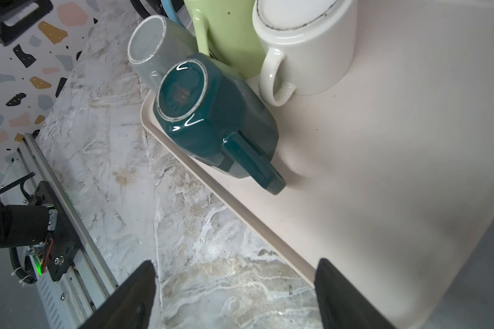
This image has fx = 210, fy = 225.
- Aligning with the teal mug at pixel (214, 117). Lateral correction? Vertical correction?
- Jog 0.6 inches left and 1.8 inches up.
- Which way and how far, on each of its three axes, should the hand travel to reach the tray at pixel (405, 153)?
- The tray at pixel (405, 153) is 5.5 inches right, 0.4 inches up and 3.7 inches forward.
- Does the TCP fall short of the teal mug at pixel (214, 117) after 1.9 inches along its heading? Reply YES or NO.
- YES
